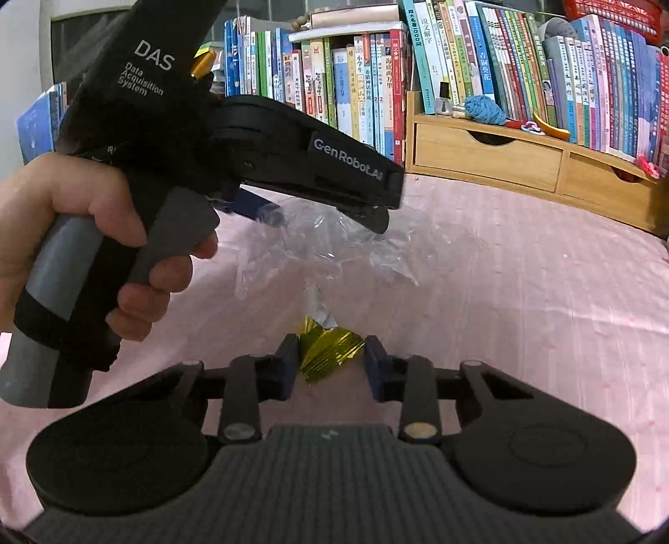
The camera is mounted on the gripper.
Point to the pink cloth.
x=523, y=301
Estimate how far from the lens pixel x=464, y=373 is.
About 8.1 centimeters.
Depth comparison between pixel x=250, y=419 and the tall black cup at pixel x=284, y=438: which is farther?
I can't spot any tall black cup.
